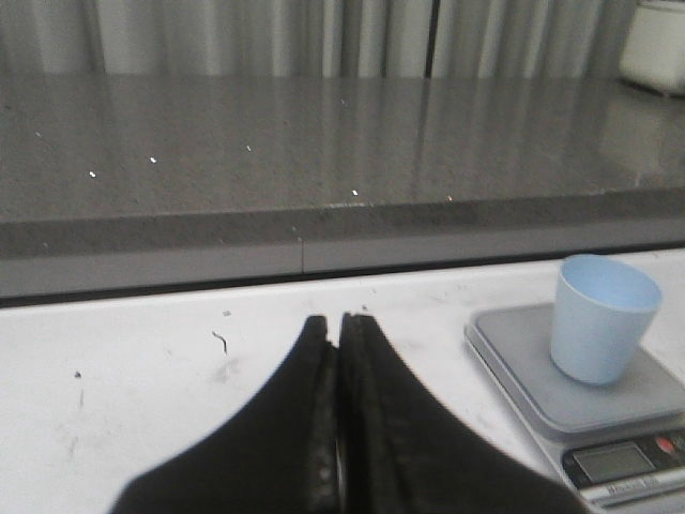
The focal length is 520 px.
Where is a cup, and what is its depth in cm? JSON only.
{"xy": [593, 302], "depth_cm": 38.8}
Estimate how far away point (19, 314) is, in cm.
53.4
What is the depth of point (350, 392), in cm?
10.2
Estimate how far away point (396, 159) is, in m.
0.714
